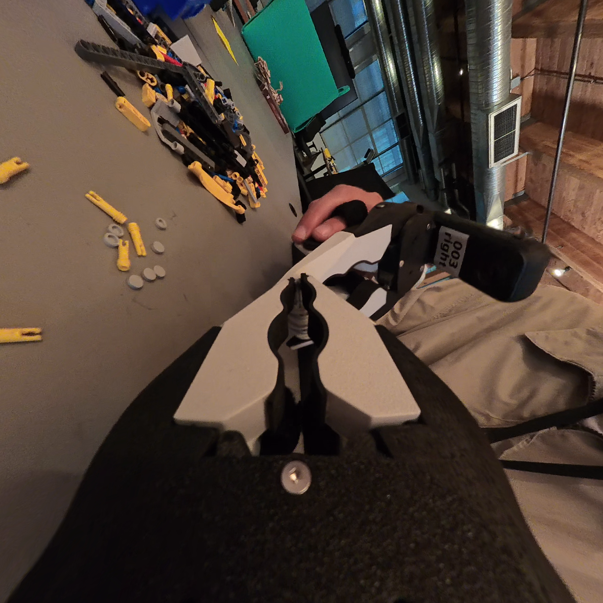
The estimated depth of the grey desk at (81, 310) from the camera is 5 inches.
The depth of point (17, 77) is 5 inches.
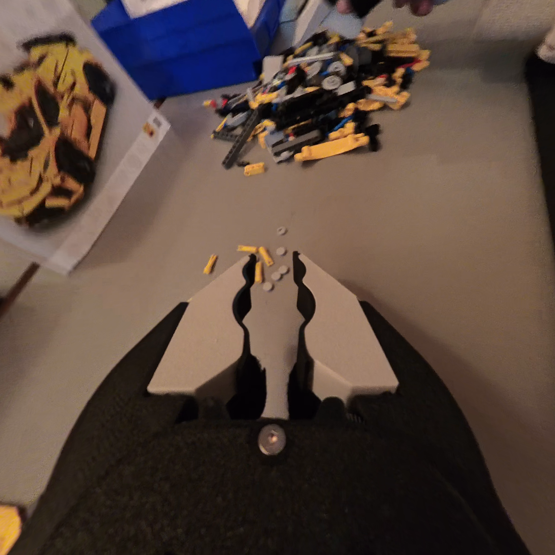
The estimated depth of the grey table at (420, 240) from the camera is 7 inches.
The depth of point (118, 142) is 12 inches.
